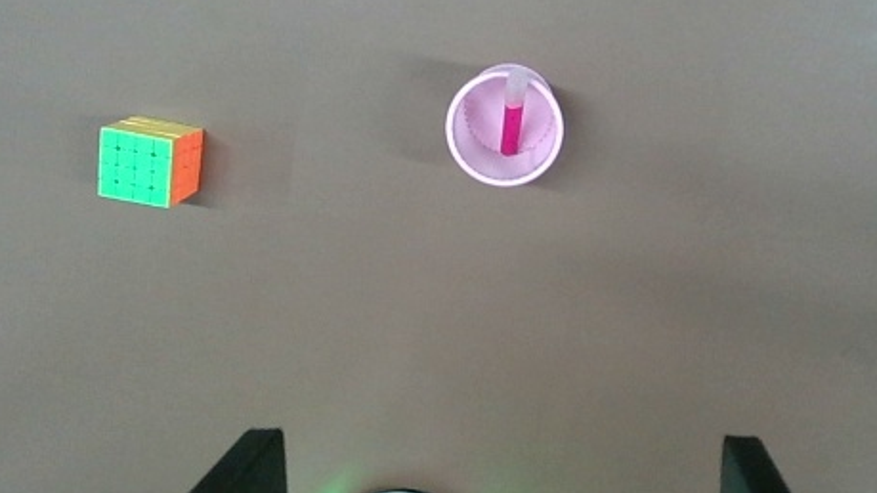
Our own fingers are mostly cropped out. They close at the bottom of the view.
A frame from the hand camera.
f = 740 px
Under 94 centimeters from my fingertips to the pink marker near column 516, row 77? Yep.
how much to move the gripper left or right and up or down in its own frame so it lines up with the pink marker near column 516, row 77 1.6 centimeters left, 12.0 centimeters up.
